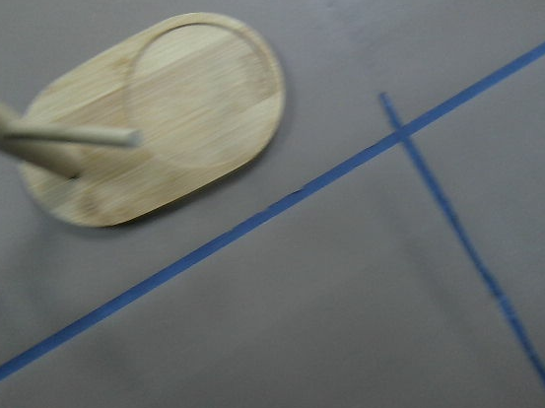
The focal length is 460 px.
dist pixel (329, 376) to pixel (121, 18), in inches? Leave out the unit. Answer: 13.7
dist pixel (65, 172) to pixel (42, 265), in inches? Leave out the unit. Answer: 3.1
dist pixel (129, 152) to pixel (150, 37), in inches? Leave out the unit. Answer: 3.9
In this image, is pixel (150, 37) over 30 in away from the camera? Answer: no
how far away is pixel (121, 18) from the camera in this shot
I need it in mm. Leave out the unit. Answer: 399
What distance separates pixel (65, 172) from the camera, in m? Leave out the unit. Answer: 0.355
